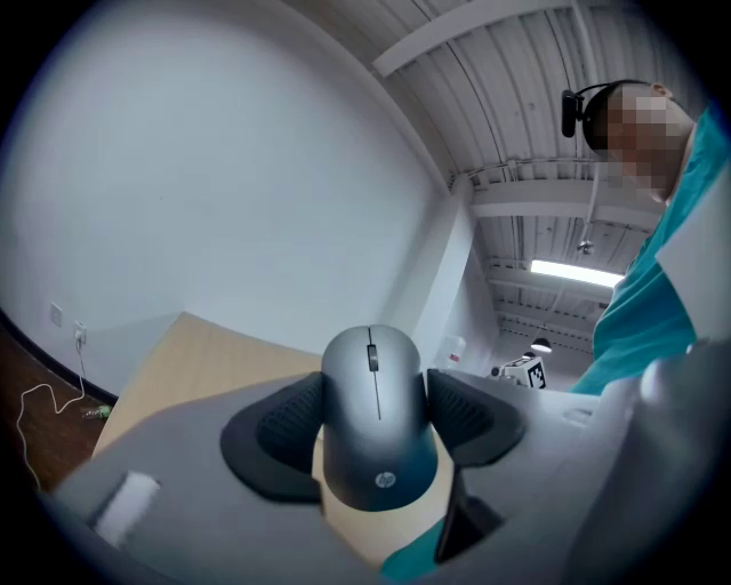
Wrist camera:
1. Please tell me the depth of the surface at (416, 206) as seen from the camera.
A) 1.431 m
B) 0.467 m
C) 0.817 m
A
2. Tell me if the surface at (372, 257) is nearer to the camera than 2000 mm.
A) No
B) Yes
B
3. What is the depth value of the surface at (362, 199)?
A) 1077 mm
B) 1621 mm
A
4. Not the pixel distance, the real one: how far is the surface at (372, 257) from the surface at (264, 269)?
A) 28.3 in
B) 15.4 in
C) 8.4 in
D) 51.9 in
A
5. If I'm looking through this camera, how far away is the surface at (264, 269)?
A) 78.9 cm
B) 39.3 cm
A
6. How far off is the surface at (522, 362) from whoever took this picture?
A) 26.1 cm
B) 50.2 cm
A
